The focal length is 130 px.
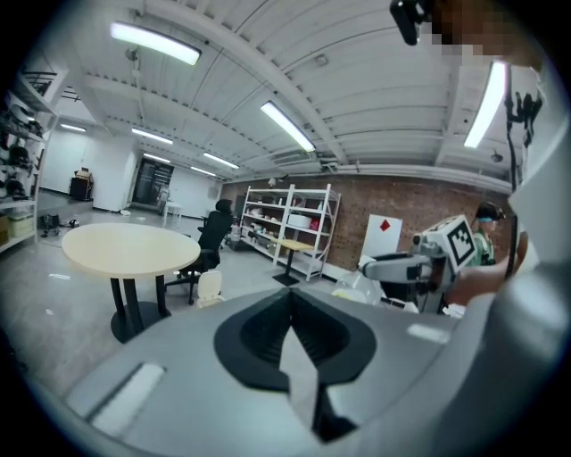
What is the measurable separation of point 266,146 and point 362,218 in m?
2.840

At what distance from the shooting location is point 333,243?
112.60 inches

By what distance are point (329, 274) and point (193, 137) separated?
197.64 inches

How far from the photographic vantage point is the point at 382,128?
1564mm

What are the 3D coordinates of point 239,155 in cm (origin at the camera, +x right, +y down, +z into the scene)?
(-149.6, -222.2, 395.1)

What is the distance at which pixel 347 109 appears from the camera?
1.450 m

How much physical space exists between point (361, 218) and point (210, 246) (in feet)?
8.873

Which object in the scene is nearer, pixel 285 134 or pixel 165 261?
pixel 165 261

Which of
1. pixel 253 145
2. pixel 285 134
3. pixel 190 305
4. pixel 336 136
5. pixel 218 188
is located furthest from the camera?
pixel 218 188

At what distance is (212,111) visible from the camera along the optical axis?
6.302 feet

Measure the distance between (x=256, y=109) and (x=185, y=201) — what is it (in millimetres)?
5282

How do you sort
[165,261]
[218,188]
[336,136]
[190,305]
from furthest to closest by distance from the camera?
[218,188] → [336,136] → [190,305] → [165,261]

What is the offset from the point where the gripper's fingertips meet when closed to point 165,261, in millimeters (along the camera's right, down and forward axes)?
(-603, 133, 412)

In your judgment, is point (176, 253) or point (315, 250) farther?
point (315, 250)

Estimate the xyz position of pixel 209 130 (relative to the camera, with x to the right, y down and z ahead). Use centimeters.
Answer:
(-186.3, -228.0, 262.2)

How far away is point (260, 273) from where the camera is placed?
2335 millimetres

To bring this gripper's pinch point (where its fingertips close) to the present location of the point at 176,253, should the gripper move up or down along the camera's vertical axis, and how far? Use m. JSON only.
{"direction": "down", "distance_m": 0.122}

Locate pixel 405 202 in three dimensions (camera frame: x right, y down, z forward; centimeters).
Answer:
(223.4, -41.4, 200.9)

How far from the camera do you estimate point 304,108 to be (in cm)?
149.6

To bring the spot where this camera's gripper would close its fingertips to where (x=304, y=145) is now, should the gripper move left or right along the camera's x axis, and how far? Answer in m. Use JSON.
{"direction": "right", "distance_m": 0.315}

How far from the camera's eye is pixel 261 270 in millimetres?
2521

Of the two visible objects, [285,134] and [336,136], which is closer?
[336,136]

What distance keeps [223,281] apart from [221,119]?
302.2cm

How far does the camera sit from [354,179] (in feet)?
8.835

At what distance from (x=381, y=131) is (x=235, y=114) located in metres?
2.549

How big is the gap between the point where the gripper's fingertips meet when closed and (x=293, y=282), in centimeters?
236.8

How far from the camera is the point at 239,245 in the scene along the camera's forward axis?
11.395 feet
